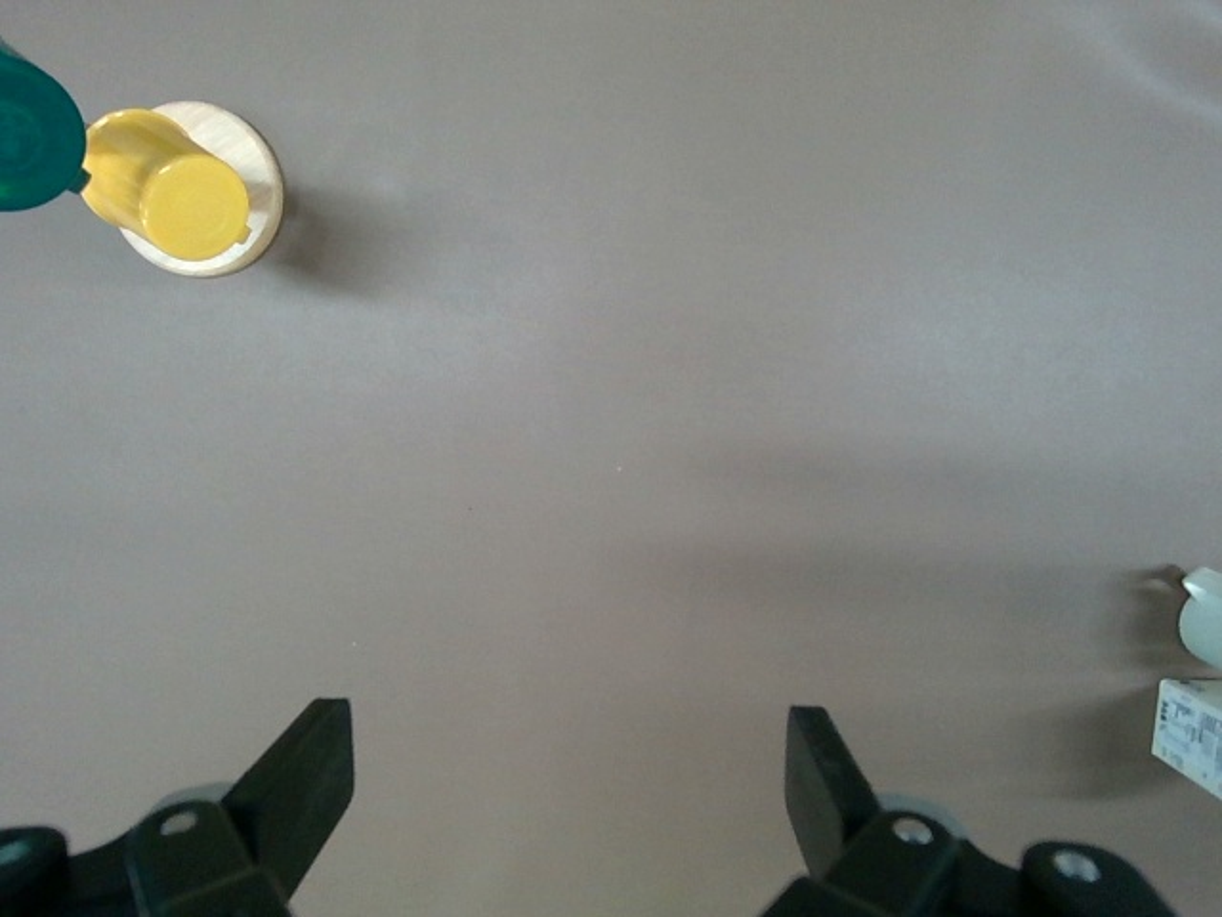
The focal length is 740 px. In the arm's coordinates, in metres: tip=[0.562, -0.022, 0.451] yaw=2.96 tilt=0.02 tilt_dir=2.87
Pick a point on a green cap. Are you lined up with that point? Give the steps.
Green cap: at (41, 115)
Spot straight below the gripper: (595, 492)
Gap right in the picture ≈ -0.232 m
Gap up in the picture ≈ 0.204 m
Picture right, in the arm's axes = (cos(yaw), sin(yaw)) = (cos(2.96), sin(2.96)) = (-0.984, 0.181)
Picture up, in the arm's axes = (-sin(yaw), cos(yaw)) = (-0.181, -0.984)
Move = gap right × picture right + gap up × picture up = -0.232 × (-0.984, 0.181) + 0.204 × (-0.181, -0.984) = (0.191, -0.243) m
Goal = tip + move = (0.562, -0.022) + (0.191, -0.243) = (0.753, -0.265) m
Length of the move = √(0.191² + (-0.243)²) = 0.309 m
Lined up (within 0.02 m)? 0.309 ≥ 0.02, so no
